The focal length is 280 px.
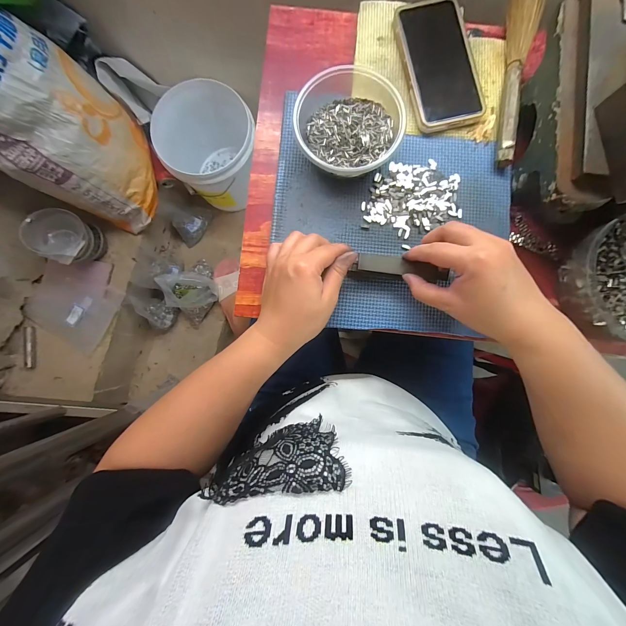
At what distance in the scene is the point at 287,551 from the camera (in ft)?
0.524

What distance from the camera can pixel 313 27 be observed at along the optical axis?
35.8cm

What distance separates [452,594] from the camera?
0.152 metres

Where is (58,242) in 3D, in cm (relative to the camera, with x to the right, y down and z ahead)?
(-68.6, -18.9, 75.4)

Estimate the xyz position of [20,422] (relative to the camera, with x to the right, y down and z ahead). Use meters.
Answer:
(-0.664, 0.248, 0.634)

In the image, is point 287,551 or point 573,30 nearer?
point 287,551

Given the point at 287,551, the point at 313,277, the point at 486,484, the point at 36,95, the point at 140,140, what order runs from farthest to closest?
the point at 140,140 > the point at 36,95 > the point at 313,277 > the point at 486,484 > the point at 287,551

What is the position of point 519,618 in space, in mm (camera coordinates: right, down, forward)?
(104, 155, 141)

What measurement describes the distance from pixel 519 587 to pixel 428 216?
311 mm

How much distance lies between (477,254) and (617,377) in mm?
164

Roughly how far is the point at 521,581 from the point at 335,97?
0.442 metres

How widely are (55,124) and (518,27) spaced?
2.671ft

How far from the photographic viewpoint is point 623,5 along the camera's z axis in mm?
261

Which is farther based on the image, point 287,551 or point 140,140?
point 140,140

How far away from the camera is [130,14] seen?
0.635 meters

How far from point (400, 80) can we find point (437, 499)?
0.434 metres

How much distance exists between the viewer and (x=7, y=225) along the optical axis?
767mm

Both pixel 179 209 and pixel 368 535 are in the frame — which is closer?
pixel 368 535

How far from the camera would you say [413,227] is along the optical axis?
1.059ft

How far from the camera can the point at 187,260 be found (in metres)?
1.000

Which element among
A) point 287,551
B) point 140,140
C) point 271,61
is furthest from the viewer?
point 140,140

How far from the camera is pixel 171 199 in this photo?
0.883 meters

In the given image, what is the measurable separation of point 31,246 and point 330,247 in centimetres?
85.2
